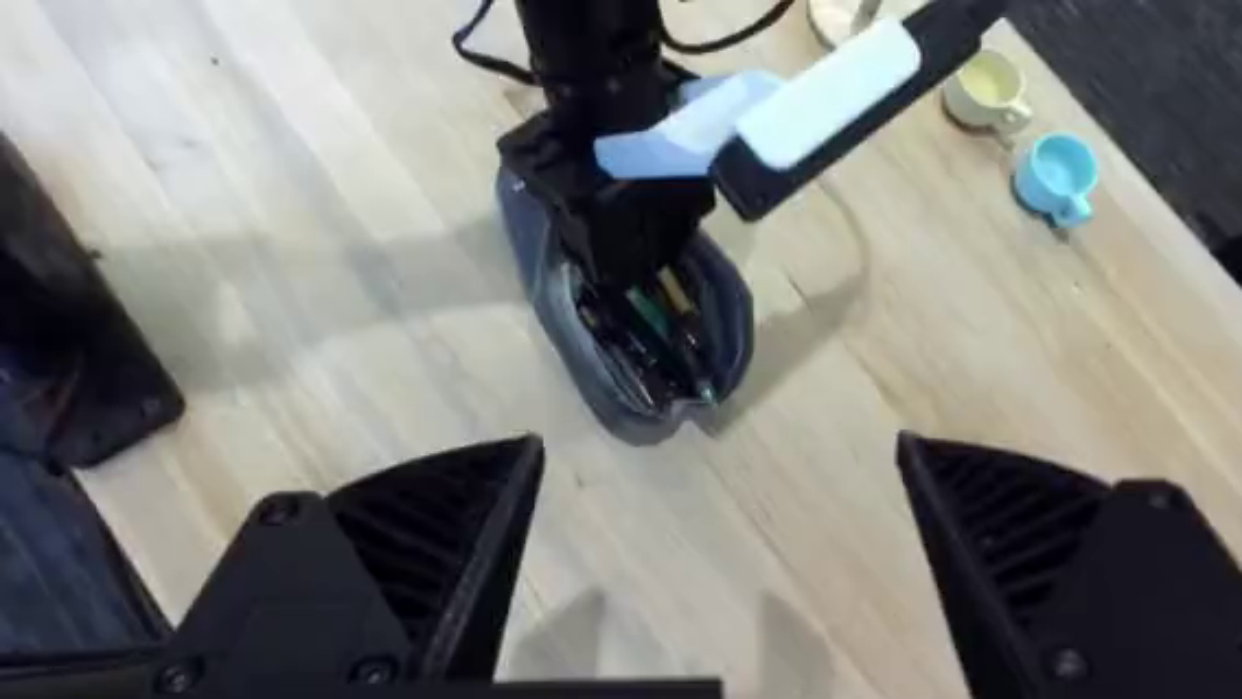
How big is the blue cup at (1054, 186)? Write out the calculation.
True size ~ 7.2 cm
Endpoints: (1054, 132), (1054, 226)
Apparent size = 226 - 132 = 94 px
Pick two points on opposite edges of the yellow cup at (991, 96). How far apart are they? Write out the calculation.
True size ~ 6.2 cm
Endpoints: (962, 126), (1019, 69)
Apparent size = sqrt((1019 - 962)**2 + (126 - 69)**2) = 81 px
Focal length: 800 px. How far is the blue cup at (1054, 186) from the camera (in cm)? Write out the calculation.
Depth = focal length * true size / apparent size = 800 * 7.2 / 94 = 61.3 cm
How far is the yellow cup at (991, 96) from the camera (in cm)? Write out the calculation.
Depth = focal length * true size / apparent size = 800 * 6.2 / 81 = 61.2 cm
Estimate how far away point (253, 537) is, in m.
0.137
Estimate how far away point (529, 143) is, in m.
0.389
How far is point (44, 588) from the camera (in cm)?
122.7
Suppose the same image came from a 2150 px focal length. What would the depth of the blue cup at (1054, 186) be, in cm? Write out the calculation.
Depth = focal length * true size / apparent size = 2150 * 7.2 / 94 = 164.7 cm
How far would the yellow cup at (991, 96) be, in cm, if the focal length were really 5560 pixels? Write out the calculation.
Depth = focal length * true size / apparent size = 5560 * 6.2 / 81 = 425.6 cm
